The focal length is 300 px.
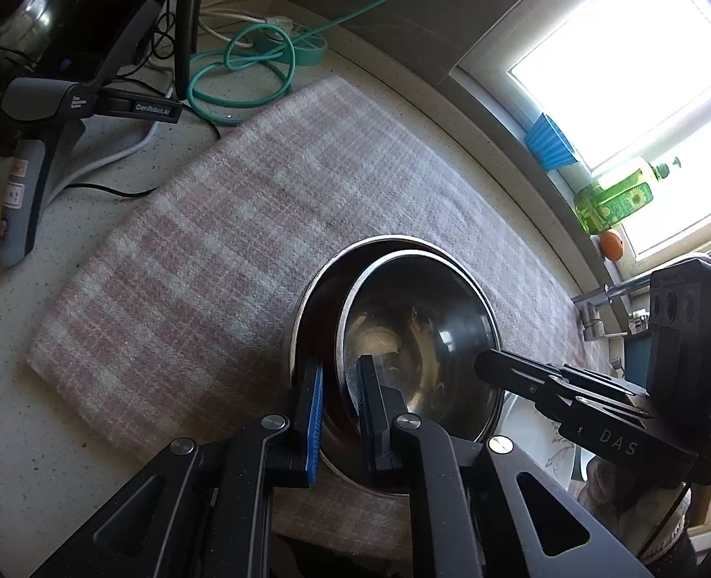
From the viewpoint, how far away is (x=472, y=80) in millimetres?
420

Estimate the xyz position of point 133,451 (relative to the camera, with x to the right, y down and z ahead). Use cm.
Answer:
(-12.5, 9.3, 11.7)

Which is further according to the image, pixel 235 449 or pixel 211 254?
pixel 211 254

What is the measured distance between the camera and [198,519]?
5.1 centimetres

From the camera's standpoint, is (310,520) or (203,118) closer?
(310,520)

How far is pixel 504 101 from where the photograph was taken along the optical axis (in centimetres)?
43.3

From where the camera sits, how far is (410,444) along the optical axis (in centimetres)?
7.2

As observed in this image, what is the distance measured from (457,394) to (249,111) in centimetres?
31.9

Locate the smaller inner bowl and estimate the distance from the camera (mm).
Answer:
[420,333], 189 mm

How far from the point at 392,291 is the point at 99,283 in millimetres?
182

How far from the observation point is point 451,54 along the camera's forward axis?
0.334 meters

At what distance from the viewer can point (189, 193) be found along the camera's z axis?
17.6cm

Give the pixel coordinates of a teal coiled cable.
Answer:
[239,70]

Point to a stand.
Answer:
(39,124)

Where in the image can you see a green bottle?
(613, 197)

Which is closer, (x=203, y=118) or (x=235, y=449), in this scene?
(x=235, y=449)

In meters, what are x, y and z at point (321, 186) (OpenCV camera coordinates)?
(-0.027, -0.082, 0.232)

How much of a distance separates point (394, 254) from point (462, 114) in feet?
1.292

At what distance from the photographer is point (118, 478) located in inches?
4.68

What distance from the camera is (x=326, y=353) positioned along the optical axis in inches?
4.86

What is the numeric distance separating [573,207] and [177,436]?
2.145 feet
